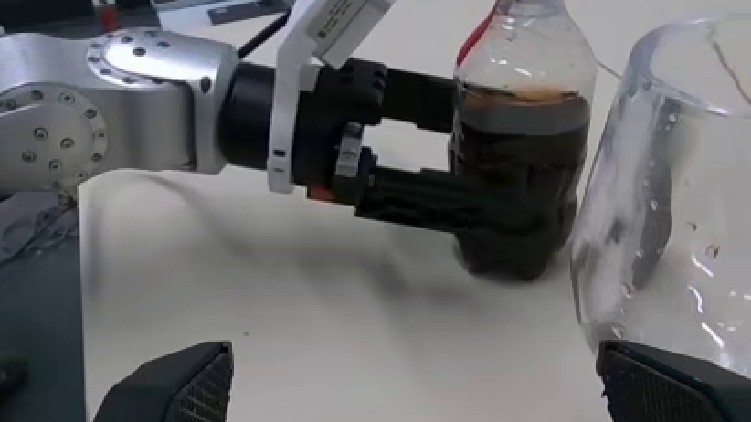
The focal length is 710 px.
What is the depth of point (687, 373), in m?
0.081
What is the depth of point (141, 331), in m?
0.343
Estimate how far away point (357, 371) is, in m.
0.319
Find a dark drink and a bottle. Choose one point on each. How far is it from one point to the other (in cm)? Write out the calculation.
Dark drink: at (519, 141), depth ≈ 31.0 cm
Bottle: at (527, 68), depth ≈ 29.9 cm
Gap in the image plane ≈ 2.9 cm
Depth gap = 31.0 - 29.9 = 1.1 cm
Total distance = sqrt(gap in the image plane^2 + depth gap^2) = sqrt(2.9^2 + 1.1^2) = 3.1 cm
